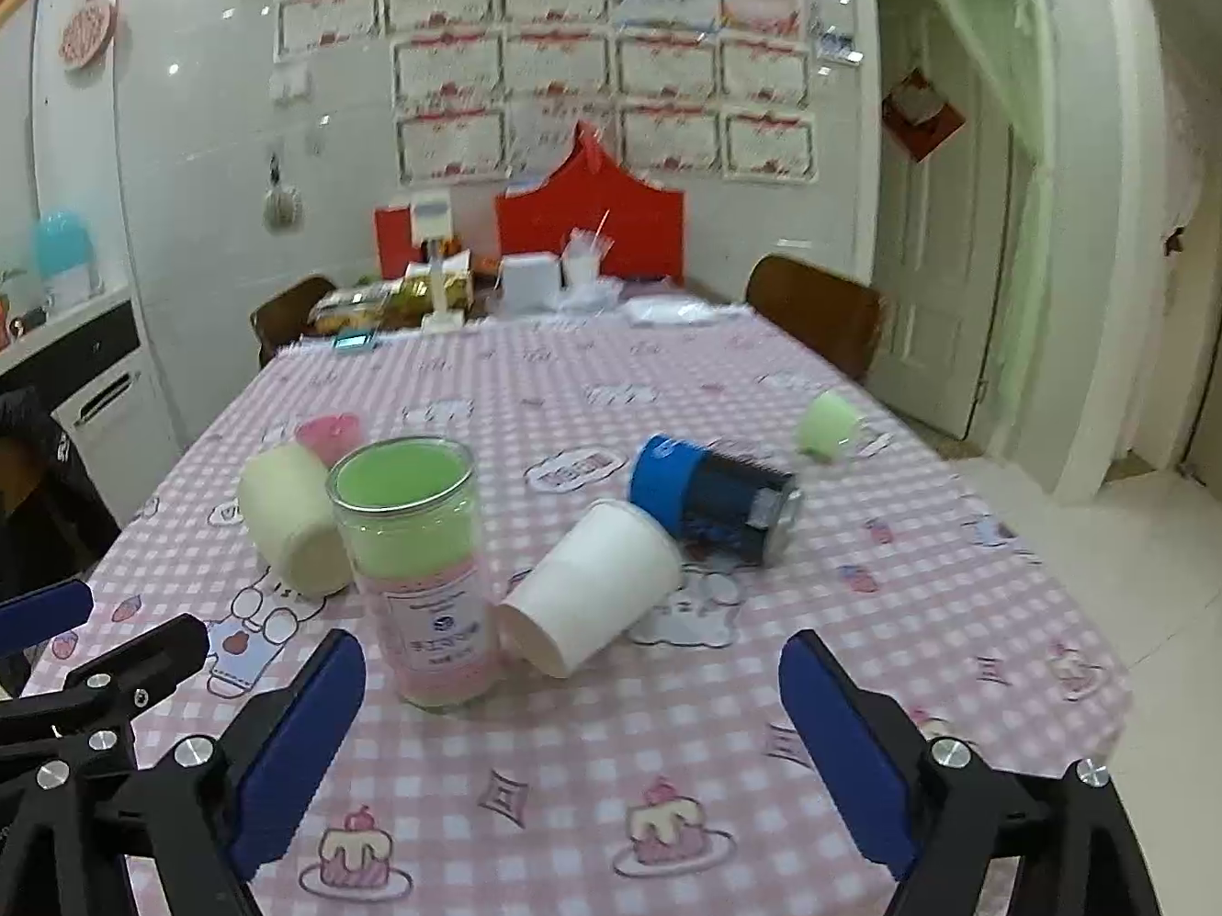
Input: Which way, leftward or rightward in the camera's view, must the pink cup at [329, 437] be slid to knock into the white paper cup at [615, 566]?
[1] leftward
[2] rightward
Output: 2
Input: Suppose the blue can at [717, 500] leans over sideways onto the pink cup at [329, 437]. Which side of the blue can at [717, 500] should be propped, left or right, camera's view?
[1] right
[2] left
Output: 2
